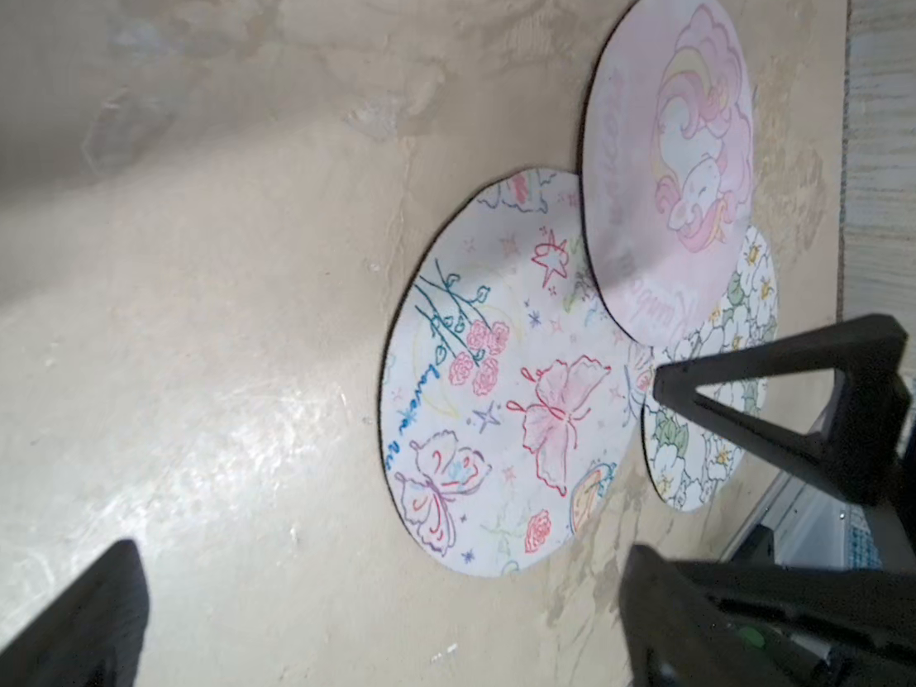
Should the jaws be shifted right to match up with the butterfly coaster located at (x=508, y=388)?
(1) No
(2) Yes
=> 2
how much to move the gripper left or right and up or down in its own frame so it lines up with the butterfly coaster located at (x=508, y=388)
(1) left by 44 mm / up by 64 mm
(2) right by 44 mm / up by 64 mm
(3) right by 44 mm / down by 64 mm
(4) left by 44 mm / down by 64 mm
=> 3
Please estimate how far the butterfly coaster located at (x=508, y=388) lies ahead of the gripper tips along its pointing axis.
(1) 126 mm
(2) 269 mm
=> 1
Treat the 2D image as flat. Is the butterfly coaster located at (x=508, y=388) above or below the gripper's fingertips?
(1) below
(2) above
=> 2
